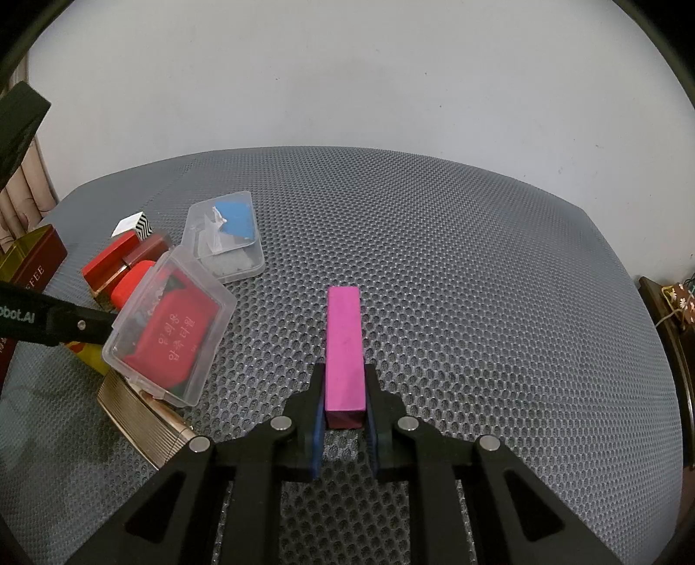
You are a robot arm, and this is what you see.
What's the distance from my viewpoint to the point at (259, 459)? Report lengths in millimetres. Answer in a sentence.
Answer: The depth is 60 mm.
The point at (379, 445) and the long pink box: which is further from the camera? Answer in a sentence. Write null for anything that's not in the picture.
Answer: The long pink box is further away.
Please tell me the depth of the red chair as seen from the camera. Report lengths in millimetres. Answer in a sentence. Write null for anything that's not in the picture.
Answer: null
